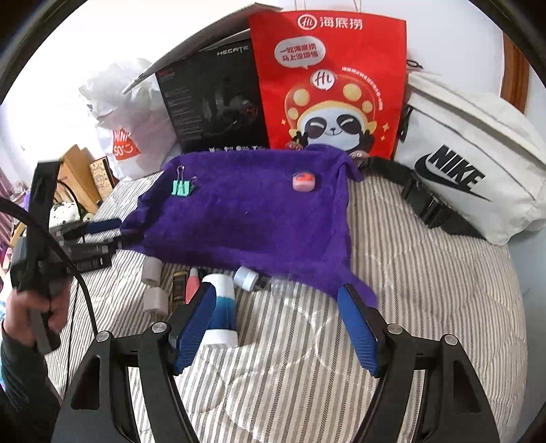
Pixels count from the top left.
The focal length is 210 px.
distance camera to pixel (x=415, y=231):
249mm
3D distance between pixel (x=219, y=131) and pixel (x=328, y=156):
220mm
far object pixel (x=328, y=156) vs pixel (x=103, y=226):
pixel (x=328, y=156)
camera range to pixel (x=219, y=131):
372mm
range delta pixel (x=266, y=166) minus pixel (x=351, y=102):
88mm
pixel (x=347, y=73) observed depth:
230mm
